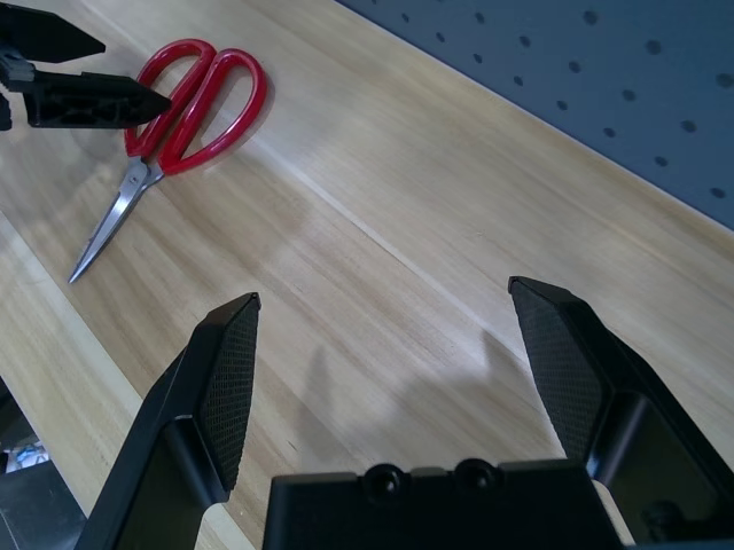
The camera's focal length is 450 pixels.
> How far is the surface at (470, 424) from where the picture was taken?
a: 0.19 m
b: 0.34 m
a
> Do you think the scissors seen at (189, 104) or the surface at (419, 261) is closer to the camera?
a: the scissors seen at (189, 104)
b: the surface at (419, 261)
b
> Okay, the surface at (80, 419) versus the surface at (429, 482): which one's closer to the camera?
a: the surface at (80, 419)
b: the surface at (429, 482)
b
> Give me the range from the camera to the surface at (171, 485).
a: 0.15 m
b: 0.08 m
b
